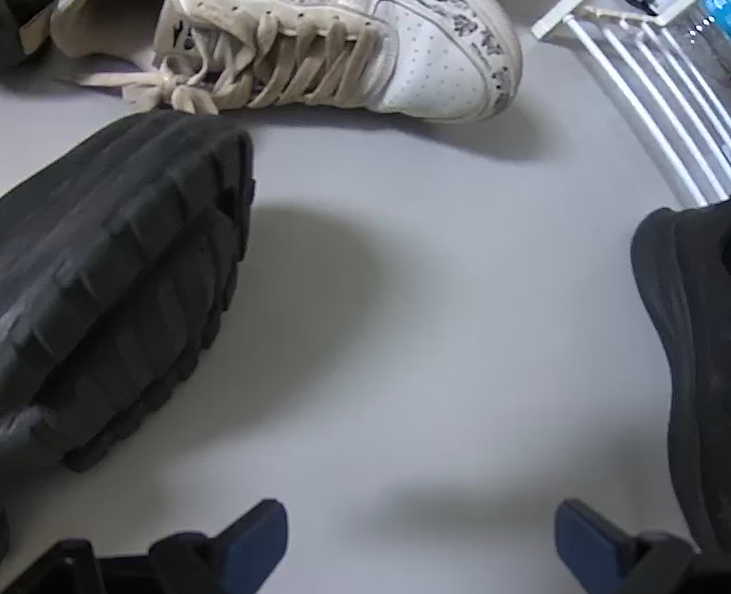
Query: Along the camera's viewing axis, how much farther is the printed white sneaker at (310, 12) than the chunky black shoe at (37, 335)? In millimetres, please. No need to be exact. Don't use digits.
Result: one hundred twenty-nine millimetres
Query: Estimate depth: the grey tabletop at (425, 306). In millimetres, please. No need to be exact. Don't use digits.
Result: three hundred five millimetres
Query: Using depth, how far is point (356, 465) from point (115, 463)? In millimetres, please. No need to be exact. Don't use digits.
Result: one hundred eighteen millimetres
